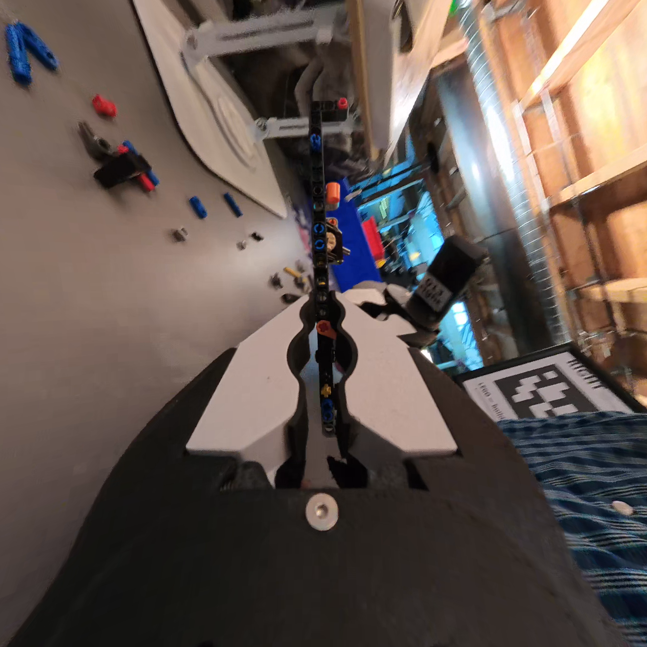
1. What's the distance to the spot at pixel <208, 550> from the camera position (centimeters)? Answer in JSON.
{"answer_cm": 4.5}
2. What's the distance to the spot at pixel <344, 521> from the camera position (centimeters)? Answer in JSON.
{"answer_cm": 4.8}
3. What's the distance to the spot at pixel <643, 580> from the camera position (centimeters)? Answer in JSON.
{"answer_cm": 16.9}
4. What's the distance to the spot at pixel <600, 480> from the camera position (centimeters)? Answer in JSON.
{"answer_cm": 26.4}
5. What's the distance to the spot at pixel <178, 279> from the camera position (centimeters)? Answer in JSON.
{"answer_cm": 16.4}
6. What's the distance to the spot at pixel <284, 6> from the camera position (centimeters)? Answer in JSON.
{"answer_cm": 37.8}
